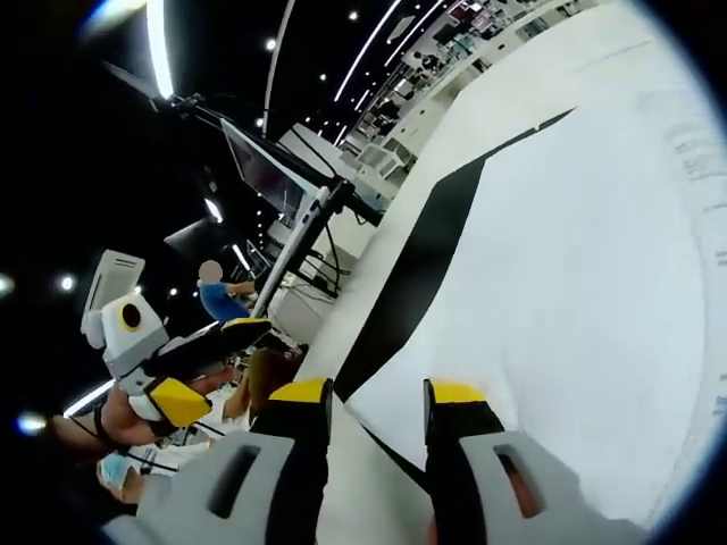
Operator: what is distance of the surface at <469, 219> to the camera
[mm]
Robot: 208 mm.
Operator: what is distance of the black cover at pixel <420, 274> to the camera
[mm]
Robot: 232 mm.
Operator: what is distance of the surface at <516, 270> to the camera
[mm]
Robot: 126 mm.
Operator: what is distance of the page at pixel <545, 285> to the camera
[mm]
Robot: 101 mm.
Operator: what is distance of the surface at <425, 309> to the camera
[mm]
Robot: 192 mm.
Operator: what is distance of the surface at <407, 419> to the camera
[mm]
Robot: 131 mm.
